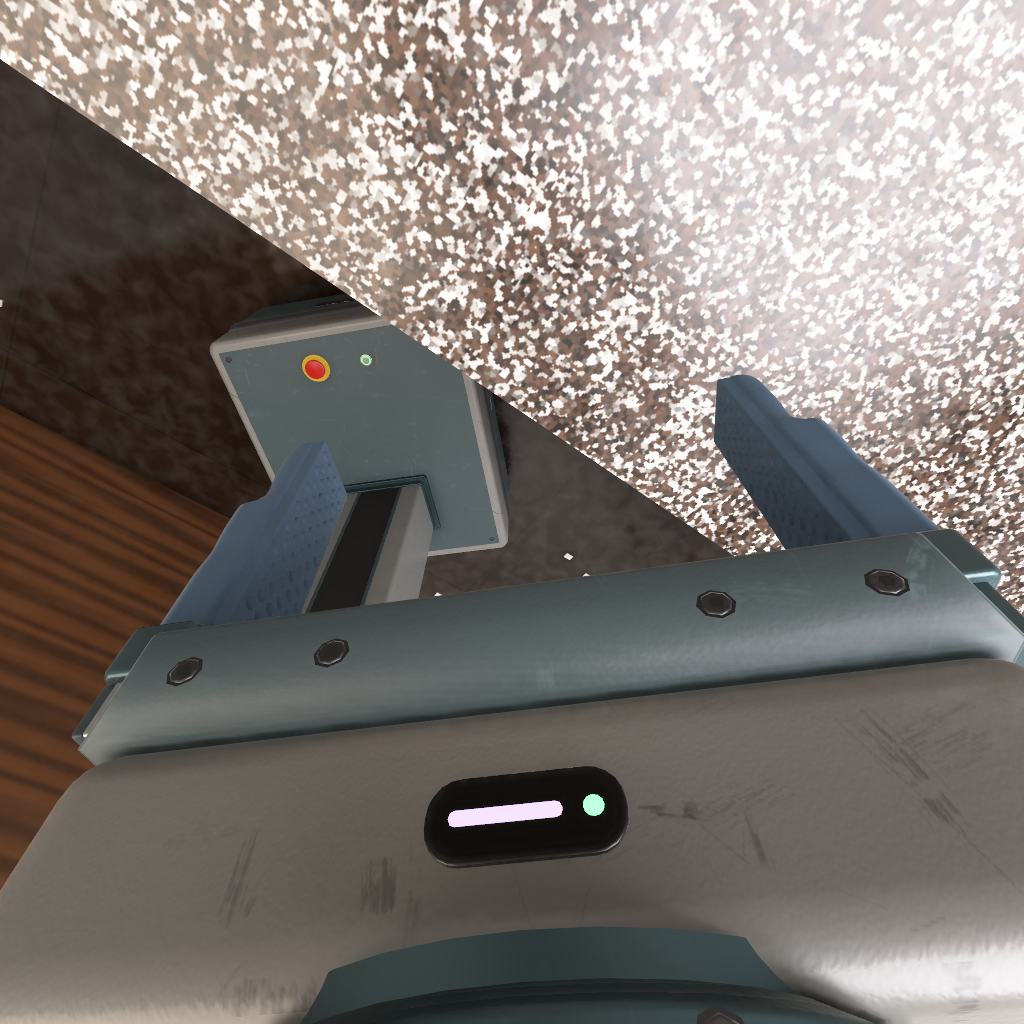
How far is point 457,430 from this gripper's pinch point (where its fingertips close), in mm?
883

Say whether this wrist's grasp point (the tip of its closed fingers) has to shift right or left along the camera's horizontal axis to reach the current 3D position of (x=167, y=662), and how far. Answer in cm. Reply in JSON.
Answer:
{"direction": "left", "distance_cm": 5.1}

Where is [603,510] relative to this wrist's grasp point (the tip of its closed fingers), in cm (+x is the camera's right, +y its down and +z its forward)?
(23.5, 1.7, 128.0)

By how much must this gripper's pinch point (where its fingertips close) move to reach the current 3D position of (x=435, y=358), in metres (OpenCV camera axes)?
(-0.134, -0.242, 0.790)

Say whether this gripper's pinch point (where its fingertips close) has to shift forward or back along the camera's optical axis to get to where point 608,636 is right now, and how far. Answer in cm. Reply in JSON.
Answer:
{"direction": "back", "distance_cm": 9.4}

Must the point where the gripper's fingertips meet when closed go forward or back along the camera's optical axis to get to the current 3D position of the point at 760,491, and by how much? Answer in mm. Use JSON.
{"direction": "back", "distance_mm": 31}

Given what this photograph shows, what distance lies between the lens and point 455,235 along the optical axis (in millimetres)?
309

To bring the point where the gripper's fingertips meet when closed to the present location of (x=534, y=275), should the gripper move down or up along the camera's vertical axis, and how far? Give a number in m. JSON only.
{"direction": "up", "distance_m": 0.115}

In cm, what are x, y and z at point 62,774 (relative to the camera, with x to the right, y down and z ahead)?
(-73.2, 42.7, 90.6)

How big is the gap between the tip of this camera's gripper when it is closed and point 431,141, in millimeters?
212

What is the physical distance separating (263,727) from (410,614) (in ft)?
0.07

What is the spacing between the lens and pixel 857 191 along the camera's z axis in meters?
0.29

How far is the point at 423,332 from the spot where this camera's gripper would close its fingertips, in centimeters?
20.6

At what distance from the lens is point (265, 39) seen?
262 mm

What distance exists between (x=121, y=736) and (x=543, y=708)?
0.171 feet

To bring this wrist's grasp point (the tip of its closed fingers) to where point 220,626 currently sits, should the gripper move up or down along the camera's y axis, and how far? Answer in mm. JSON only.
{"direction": "down", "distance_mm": 38}

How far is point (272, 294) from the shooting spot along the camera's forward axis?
3.757 feet

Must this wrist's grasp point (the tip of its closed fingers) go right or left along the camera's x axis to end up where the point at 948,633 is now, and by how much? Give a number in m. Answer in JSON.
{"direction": "right", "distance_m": 0.046}

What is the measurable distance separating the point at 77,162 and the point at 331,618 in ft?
4.52

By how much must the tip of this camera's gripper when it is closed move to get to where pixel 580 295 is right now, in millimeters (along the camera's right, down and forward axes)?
(37, -106, 164)
